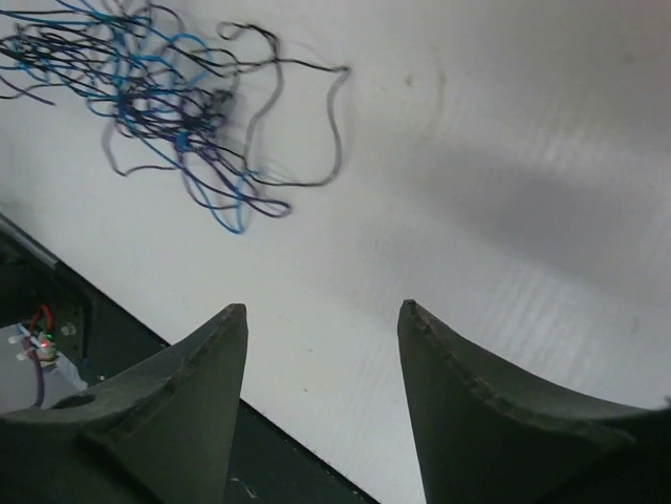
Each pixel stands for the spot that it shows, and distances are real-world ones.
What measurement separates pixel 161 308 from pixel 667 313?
12.69 inches

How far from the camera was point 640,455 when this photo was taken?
0.041 m

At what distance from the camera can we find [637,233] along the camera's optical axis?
179 mm

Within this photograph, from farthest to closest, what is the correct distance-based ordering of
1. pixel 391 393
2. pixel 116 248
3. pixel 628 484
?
1. pixel 116 248
2. pixel 391 393
3. pixel 628 484

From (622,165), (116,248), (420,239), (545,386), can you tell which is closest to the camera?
(545,386)

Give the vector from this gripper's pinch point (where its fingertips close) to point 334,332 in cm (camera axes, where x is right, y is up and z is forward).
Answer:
(0.4, -2.8, 11.9)

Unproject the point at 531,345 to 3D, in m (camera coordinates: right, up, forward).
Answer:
(0.090, -0.043, 0.209)

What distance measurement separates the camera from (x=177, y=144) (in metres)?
0.303

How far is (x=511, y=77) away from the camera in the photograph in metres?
0.192

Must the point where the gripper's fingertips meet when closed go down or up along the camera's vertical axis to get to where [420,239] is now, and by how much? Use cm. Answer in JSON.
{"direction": "up", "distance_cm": 2.5}

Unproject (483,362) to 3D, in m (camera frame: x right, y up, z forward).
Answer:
(0.030, -0.022, 0.092)

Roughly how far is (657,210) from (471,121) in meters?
0.081

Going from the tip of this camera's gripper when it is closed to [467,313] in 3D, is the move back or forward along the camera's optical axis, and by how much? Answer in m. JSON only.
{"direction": "forward", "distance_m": 0.074}

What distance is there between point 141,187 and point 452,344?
302 millimetres

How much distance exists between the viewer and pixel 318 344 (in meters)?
0.277

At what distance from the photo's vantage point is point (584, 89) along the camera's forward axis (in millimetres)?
179

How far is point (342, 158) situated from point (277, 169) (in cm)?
4.5

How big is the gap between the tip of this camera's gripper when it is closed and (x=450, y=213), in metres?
0.097

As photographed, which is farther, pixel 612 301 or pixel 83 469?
pixel 612 301

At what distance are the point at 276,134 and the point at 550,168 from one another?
14.7cm

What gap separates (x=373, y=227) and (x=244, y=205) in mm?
92

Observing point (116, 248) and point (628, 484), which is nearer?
point (628, 484)

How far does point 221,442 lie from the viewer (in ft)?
0.363

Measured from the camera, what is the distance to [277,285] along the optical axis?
0.284 meters

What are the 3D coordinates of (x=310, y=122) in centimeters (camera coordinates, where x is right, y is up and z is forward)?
(-1.4, 7.1, 24.8)

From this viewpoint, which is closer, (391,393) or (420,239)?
(420,239)

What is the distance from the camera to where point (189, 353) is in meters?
0.097
